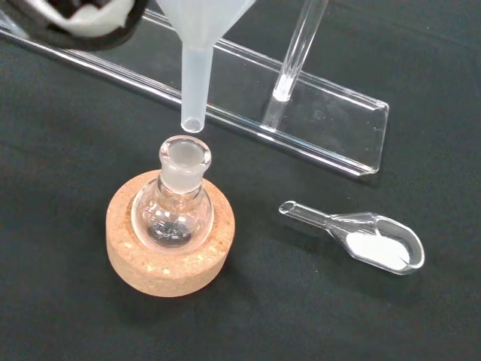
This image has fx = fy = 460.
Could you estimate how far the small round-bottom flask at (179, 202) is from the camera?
0.255 m
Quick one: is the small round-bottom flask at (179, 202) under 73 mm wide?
Yes
